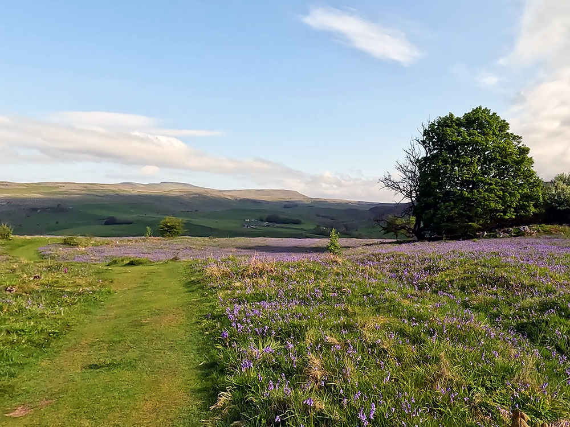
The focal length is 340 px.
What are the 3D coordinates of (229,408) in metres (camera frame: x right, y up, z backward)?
(-0.80, -2.82, -4.91)

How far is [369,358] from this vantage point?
5859 millimetres

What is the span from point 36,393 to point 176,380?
2.25 metres

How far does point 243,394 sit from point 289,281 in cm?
742

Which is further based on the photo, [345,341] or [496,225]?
[496,225]

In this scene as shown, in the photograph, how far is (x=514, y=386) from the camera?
4871mm

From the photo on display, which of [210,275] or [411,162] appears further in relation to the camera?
[411,162]

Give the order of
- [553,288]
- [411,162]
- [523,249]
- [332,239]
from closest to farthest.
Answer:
1. [553,288]
2. [523,249]
3. [332,239]
4. [411,162]

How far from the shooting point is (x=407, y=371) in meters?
5.36

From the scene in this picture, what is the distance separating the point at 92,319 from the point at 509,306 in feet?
38.0

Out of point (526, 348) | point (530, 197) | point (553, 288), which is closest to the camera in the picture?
point (526, 348)

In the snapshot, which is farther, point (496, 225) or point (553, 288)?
point (496, 225)

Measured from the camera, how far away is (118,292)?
44.9 ft

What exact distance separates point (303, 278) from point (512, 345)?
24.2 ft

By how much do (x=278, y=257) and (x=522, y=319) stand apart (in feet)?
56.0

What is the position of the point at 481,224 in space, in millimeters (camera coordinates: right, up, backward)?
(20102, -1080, -34719)

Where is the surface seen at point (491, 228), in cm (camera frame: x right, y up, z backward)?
(2346, -165, -3850)

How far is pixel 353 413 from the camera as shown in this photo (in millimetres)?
4332

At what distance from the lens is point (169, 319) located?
9.47 meters

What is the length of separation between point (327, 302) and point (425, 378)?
483cm

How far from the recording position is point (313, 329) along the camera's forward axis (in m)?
7.13

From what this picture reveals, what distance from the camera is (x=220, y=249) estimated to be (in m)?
38.3

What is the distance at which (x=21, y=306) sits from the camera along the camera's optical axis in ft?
33.7
